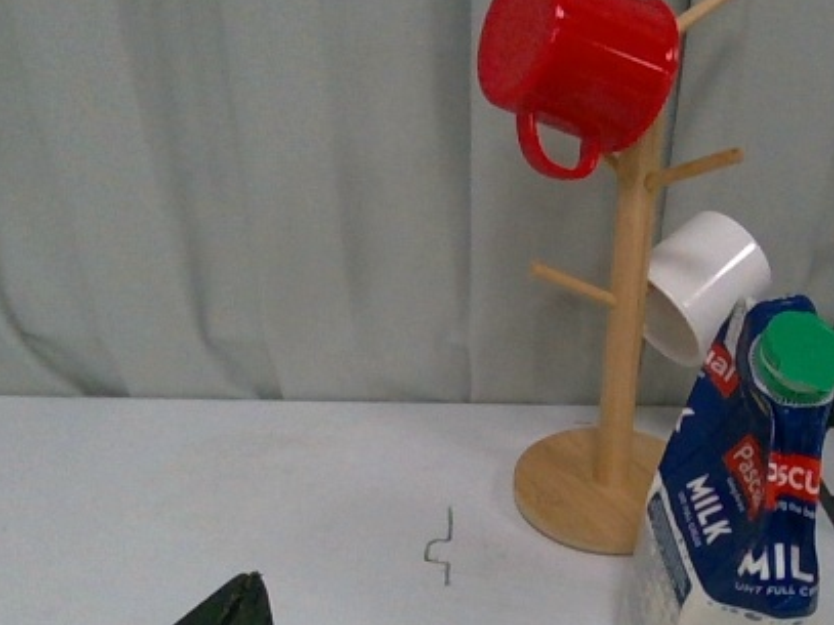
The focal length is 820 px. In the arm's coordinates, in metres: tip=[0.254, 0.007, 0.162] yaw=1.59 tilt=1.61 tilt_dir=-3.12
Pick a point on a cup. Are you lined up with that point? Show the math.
Cup: pixel (576, 50)
Spot straight below the gripper: below the picture
Gap right in the picture ≈ 0.018 m
Gap up in the picture ≈ 0.301 m
Picture right, in the arm's axes = (cos(yaw), sin(yaw)) = (cos(1.59), sin(1.59)) = (-0.019, 1.000)
Picture up, in the arm's axes = (-sin(yaw), cos(yaw)) = (-1.000, -0.019)
Move = gap right × picture right + gap up × picture up = 0.018 × (-0.019, 1.000) + 0.301 × (-1.000, -0.019) = (-0.301, 0.012) m
New position = tip + move = (0.254, 0.007) + (-0.301, 0.012) = (-0.047, 0.019) m
Distance to move = √((-0.301)² + 0.012²) = 0.301 m
Lined up (within 0.02 m)? 0.301 ≥ 0.02, so no
